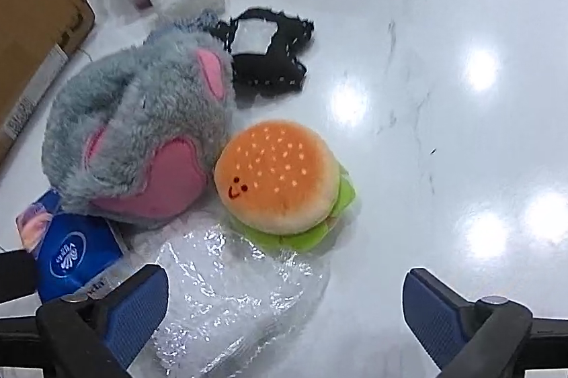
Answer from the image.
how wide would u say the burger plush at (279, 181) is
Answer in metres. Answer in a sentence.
A gripper closing on the burger plush at (279, 181) needs an opening of about 0.047 metres.
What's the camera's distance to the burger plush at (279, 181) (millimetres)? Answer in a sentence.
The z-distance from the camera to the burger plush at (279, 181) is 201 millimetres.
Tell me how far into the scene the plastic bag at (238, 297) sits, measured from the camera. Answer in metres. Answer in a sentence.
The estimated depth of the plastic bag at (238, 297) from the camera is 0.186 metres.
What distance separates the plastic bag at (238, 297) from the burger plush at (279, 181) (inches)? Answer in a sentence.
The estimated distance from the burger plush at (279, 181) to the plastic bag at (238, 297) is 1.9 inches.
